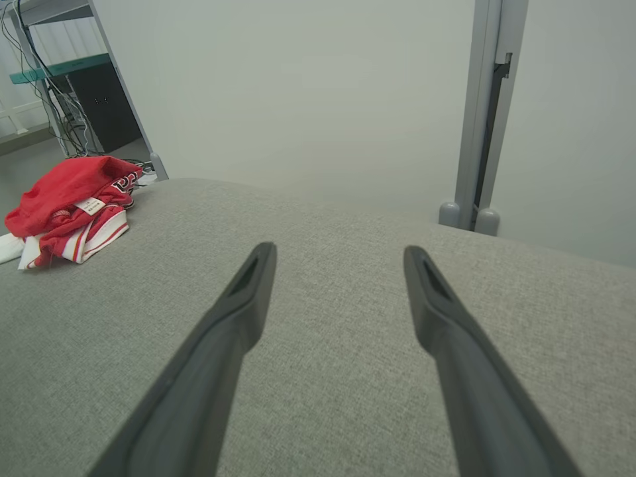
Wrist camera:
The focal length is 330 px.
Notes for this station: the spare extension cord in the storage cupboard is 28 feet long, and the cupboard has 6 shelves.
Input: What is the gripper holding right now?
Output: The gripper isn't holding anything; there is only empty space between its fingers.
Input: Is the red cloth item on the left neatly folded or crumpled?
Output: It is crumpled in a loose heap.
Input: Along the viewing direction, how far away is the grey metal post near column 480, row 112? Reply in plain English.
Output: Estimated at 497 mm.
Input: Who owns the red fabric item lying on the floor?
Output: The photo can't tell me who owns it.
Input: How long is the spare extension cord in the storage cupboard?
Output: The spare extension cord is 28 feet long.
